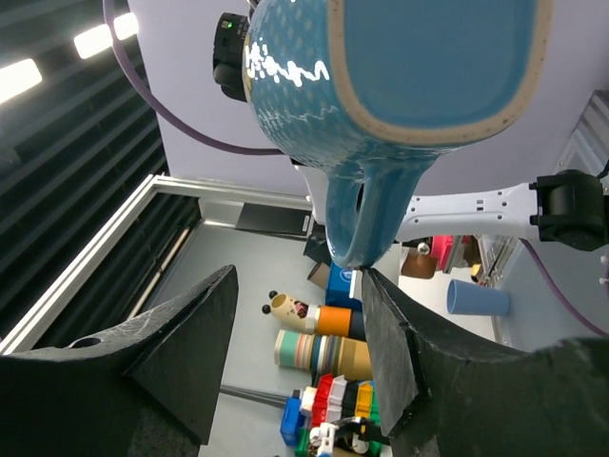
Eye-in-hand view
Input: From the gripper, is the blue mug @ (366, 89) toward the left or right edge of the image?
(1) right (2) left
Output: (1) right
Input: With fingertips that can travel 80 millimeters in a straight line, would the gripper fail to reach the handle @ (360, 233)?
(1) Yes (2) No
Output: (2) No
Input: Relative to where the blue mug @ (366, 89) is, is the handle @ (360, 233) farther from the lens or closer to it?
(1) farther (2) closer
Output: (1) farther
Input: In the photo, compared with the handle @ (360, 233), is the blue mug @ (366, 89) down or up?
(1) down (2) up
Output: (2) up
